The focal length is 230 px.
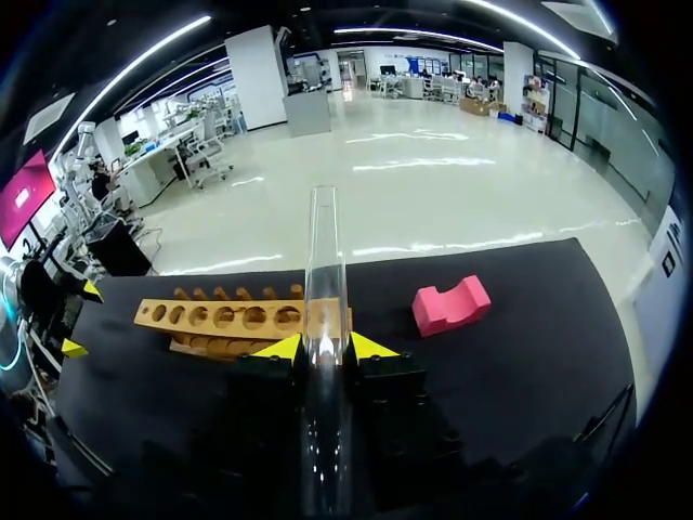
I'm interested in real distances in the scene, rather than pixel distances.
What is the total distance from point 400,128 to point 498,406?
3.883 meters

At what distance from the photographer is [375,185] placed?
2.041 m

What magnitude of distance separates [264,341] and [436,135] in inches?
146.23

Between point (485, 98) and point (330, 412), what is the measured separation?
6950mm

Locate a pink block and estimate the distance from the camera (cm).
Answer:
[449,307], 21.7 cm

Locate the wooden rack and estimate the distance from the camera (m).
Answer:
(222,316), 0.184 m

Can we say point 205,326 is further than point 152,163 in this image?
No

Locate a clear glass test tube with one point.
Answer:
[323,272]

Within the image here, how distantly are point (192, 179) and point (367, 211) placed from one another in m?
2.680

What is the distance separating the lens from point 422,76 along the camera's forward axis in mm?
4617

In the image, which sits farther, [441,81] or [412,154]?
[441,81]

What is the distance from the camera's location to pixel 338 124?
364.8 cm

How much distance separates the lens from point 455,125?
3.342 m

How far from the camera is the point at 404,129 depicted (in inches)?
124.76

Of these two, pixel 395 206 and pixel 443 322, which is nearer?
pixel 443 322

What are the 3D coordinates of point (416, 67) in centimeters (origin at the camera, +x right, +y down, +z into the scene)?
(236.9, -523.7, 457.3)

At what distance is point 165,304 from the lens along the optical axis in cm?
19.2

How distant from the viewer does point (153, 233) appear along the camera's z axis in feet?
6.574

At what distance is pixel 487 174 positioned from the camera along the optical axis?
6.769 ft

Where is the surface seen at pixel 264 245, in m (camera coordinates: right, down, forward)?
(-0.490, -0.052, 1.610)
